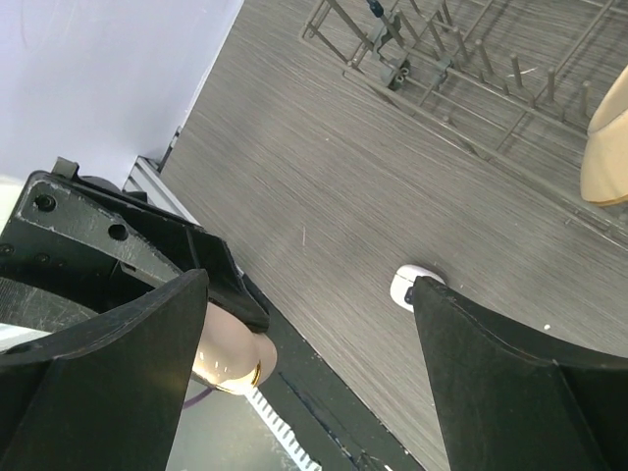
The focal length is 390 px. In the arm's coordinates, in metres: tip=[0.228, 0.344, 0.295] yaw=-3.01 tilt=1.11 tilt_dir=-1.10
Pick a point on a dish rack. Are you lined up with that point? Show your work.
Dish rack: pixel (506, 78)
Where the gripper would land if lowered straight down: (467, 285)
Offset right in the picture: about 0.048 m
Offset up in the picture: about 0.199 m
Picture right, in the arm's axes = (cos(yaw), sin(yaw)) = (cos(-3.01), sin(-3.01)) = (-0.991, -0.131)
Picture up, in the arm's axes = (-sin(yaw), cos(yaw)) = (0.131, -0.991)
Move = offset right * picture right + offset up * picture up = 0.048 * (-0.991, -0.131) + 0.199 * (0.131, -0.991) = (-0.021, -0.203) m
Target = tip + move = (0.228, 0.344) + (-0.021, -0.203) = (0.207, 0.141) m
Distance to move = sqrt((-0.021)^2 + (-0.203)^2) = 0.204 m
Lined up (within 0.02 m)? 0.204 >= 0.02, so no
